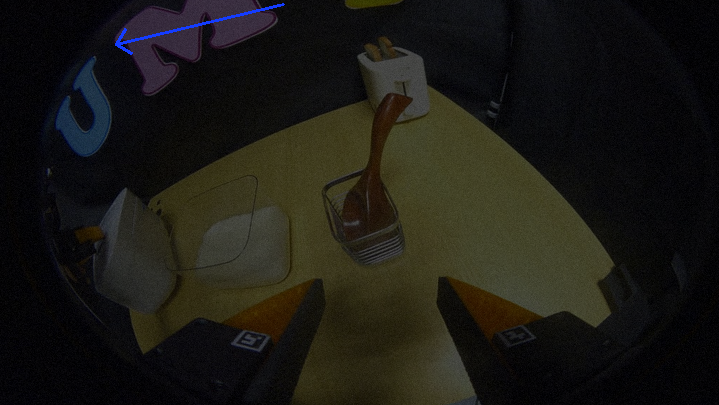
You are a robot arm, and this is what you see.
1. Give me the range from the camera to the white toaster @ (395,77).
About 397 mm.
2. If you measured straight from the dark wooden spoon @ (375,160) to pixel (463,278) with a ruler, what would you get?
Around 201 mm.
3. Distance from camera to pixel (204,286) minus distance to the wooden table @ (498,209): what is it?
Depth difference is 54 mm.
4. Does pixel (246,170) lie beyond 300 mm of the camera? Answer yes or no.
Yes.
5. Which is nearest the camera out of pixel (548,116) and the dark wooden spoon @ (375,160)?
The nearer one is the dark wooden spoon @ (375,160).
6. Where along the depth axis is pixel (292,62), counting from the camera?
That's 445 mm.
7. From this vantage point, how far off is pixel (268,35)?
The depth is 343 mm.
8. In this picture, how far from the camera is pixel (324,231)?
371 mm, roughly.
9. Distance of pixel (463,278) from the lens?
The depth is 257 mm.
